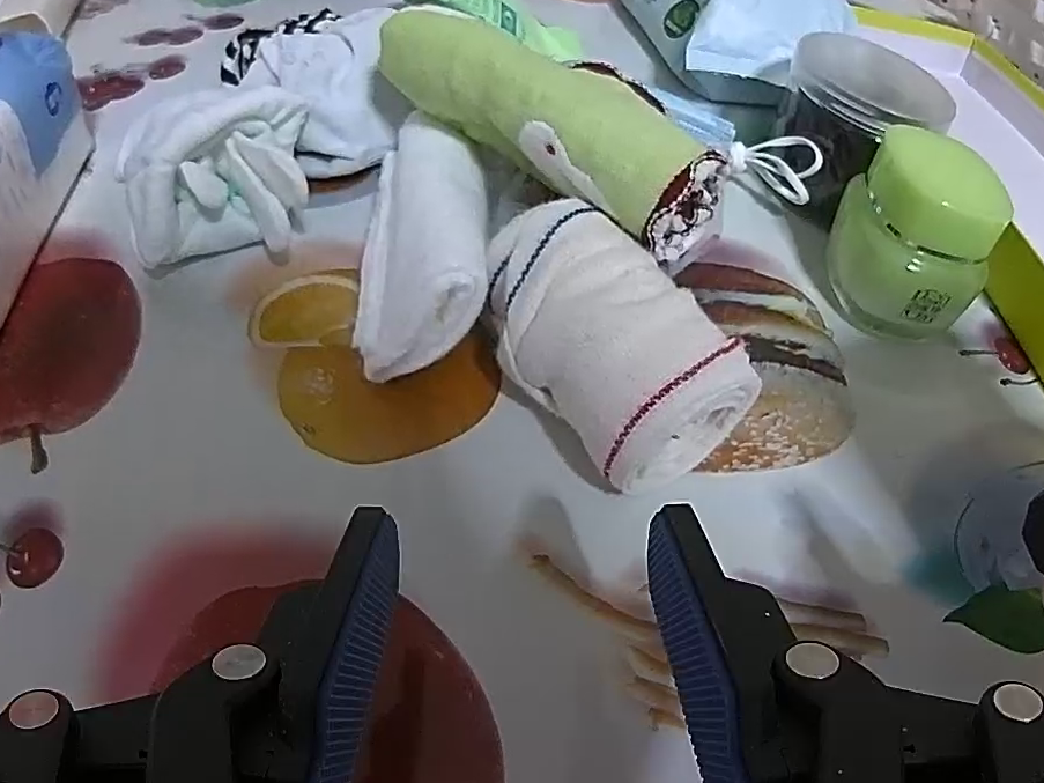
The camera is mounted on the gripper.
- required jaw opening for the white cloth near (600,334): 1.7 inches
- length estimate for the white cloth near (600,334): 3.1 inches
